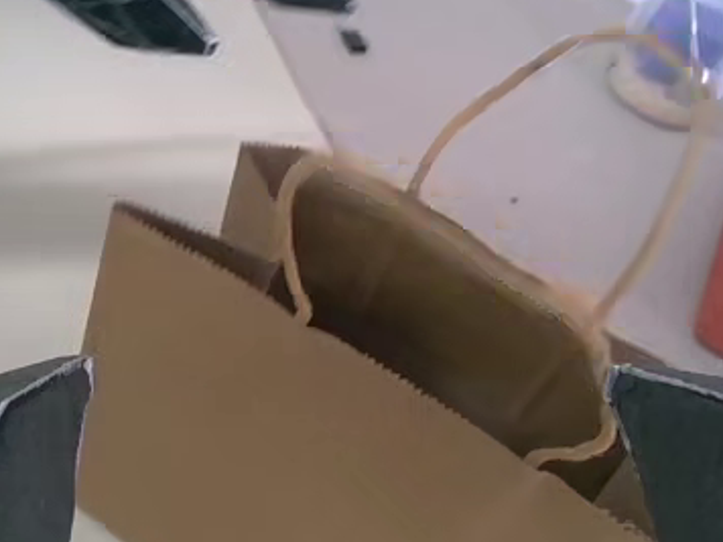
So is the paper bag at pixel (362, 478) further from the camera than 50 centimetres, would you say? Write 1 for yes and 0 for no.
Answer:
0
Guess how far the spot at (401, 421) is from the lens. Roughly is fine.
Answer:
21 centimetres.
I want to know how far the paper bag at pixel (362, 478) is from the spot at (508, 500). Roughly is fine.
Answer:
4 centimetres.
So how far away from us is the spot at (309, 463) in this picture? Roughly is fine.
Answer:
23 centimetres.
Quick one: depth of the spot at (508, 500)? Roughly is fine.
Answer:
21 centimetres.
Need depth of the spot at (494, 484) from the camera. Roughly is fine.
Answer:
21 centimetres.
